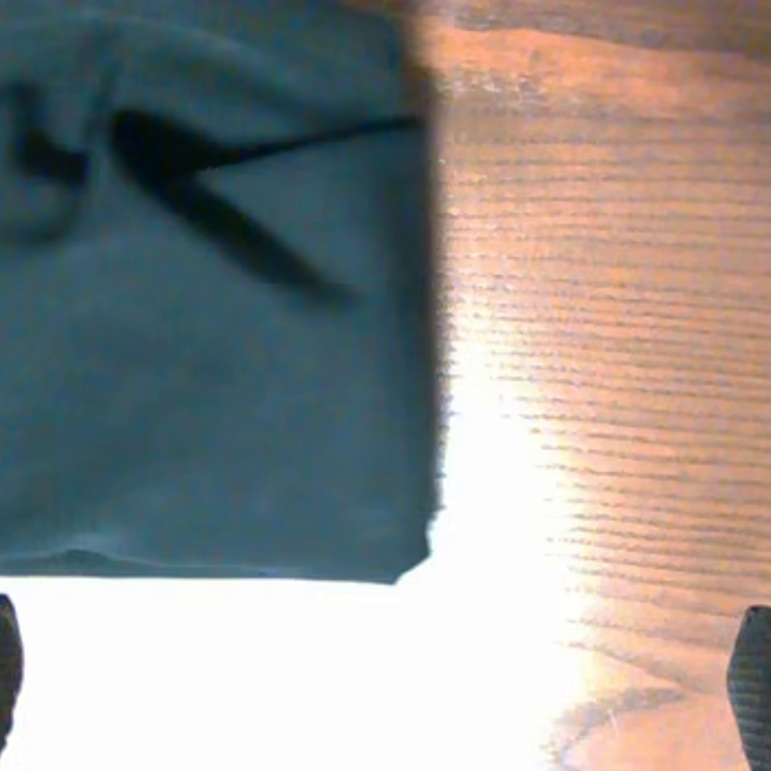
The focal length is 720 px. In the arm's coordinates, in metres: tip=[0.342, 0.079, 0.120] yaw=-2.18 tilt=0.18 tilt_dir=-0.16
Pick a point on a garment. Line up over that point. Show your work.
Garment: at (56, 357)
Where the gripper would land: (413, 399)
Offset right in the picture: about -0.111 m
Offset up in the picture: about 0.012 m
Picture right, in the arm's axes = (cos(yaw), sin(yaw)) = (cos(-2.18), sin(-2.18)) = (-0.572, -0.820)
Picture up, in the arm's axes = (-sin(yaw), cos(yaw)) = (0.820, -0.572)
Move = offset right * picture right + offset up * picture up = -0.111 * (-0.572, -0.820) + 0.012 * (0.820, -0.572) = (0.073, 0.084) m
Target = tip + move = (0.342, 0.079) + (0.073, 0.084) = (0.415, 0.163) m
Distance to move = sqrt(0.073^2 + 0.084^2) = 0.111 m
Lined up before moving (within 0.02 m)? 0.111 >= 0.02, so no
